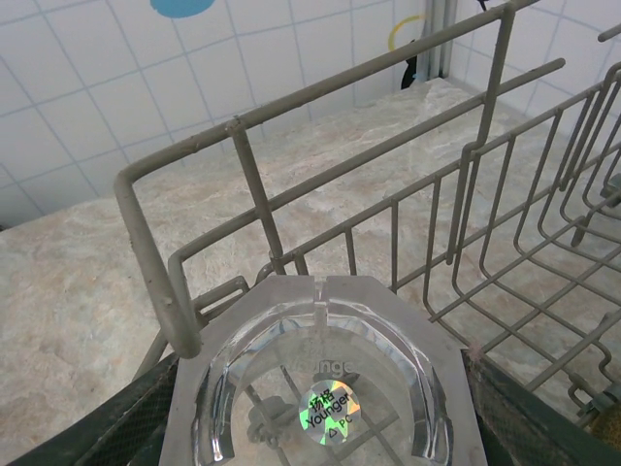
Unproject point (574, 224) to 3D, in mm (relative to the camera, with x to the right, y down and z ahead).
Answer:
(238, -8, 343)

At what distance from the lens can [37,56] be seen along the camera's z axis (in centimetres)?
44.1

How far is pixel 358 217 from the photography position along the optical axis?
19.1cm

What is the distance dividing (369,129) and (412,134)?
0.396m

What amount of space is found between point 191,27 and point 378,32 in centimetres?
28.6

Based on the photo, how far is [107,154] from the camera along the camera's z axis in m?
0.544

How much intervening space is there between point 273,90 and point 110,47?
0.735 ft

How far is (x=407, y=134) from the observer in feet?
0.524

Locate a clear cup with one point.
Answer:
[320,320]

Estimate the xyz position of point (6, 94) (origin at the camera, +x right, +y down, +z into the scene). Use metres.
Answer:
(-0.370, -0.167, 0.452)

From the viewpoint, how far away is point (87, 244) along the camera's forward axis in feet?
1.479

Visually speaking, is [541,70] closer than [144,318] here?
Yes

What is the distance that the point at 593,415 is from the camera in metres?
0.223

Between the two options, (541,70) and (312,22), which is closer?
(541,70)

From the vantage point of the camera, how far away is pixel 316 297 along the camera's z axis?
94mm

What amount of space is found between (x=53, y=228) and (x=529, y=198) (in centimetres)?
53.3

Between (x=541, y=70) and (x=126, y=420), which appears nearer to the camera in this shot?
(x=126, y=420)

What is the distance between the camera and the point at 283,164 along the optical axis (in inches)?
20.02
